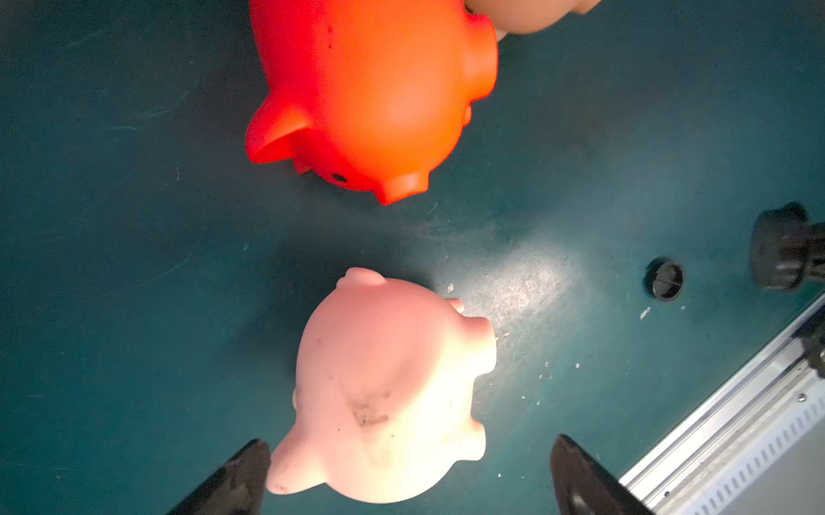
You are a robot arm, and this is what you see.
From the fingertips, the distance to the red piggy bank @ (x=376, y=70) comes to twelve centimetres.
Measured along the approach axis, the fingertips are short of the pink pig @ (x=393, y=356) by four centimetres.
